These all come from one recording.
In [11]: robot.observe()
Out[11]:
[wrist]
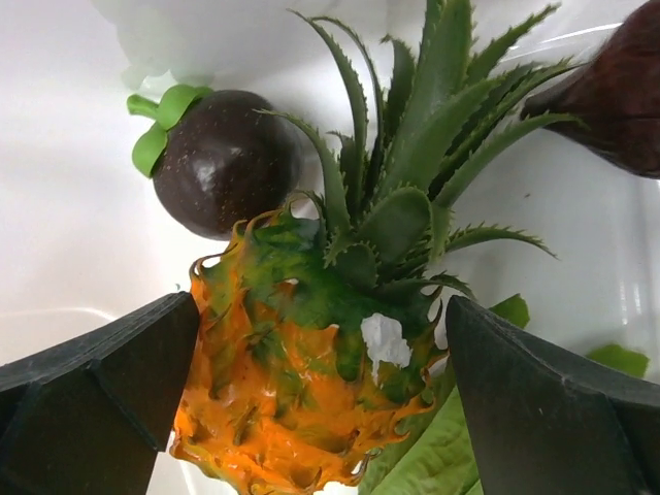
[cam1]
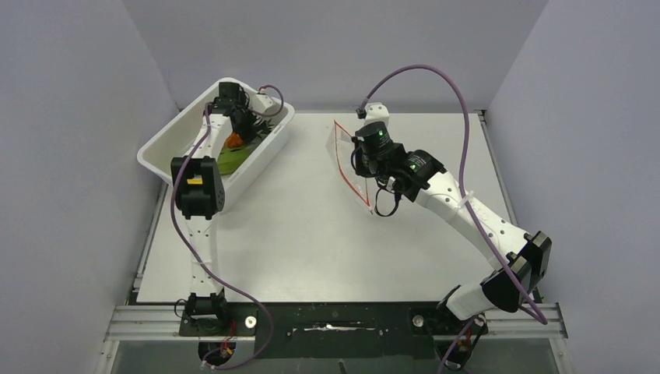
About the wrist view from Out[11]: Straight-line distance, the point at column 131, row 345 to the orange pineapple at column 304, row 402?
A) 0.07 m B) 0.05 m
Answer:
B
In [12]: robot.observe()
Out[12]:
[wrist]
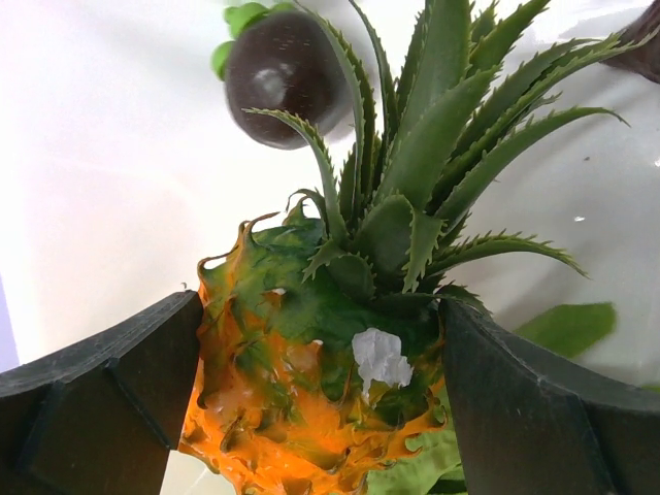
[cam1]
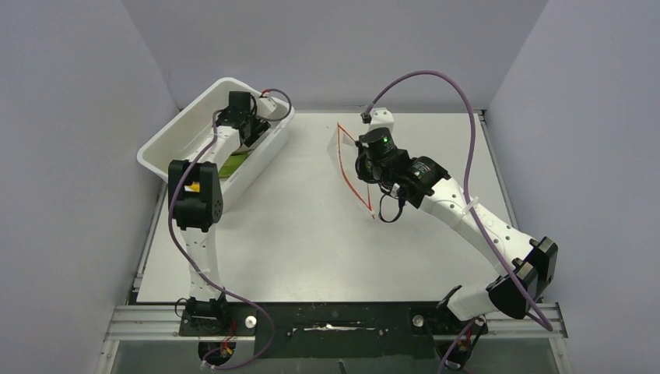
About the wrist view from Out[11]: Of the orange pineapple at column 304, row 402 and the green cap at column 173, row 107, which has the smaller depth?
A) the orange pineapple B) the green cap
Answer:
A
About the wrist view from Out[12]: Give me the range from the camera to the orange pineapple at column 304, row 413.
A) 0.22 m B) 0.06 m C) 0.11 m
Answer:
C
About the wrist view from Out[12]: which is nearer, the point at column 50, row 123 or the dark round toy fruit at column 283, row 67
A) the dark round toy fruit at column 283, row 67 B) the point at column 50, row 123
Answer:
A
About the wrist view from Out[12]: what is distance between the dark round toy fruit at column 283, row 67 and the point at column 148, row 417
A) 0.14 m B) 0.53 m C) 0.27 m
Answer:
A
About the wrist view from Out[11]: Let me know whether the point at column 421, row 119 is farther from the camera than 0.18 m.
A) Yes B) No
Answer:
B
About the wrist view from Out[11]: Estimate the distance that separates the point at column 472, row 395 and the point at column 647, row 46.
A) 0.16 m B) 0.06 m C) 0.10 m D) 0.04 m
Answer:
C
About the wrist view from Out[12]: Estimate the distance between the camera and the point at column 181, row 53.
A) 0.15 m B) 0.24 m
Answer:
B
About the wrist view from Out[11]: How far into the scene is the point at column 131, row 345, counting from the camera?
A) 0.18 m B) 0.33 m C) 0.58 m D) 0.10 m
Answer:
D
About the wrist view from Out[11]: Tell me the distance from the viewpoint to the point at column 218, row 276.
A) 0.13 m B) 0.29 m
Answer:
A
